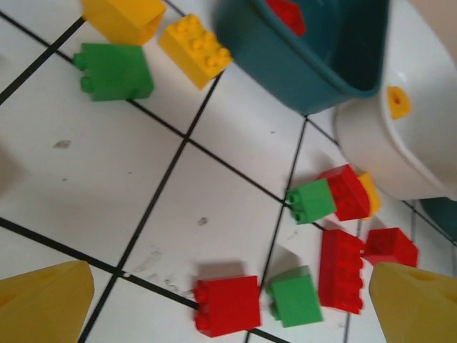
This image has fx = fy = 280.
If you pull the green lego located at [116, 71] toward the centre of the photo, on which side of it are you, right or left?
Answer:
Right.
With the origin at the red lego located at [229, 304] and x increasing to the right in the image, is the green lego located at [116, 71]'s x coordinate positive or negative?
Answer:
Negative.
With image rows numbered from the top starting at zero, is the row number of the red lego located at [229, 304] larger than that of the green lego located at [116, 71]?
Answer:
Yes.
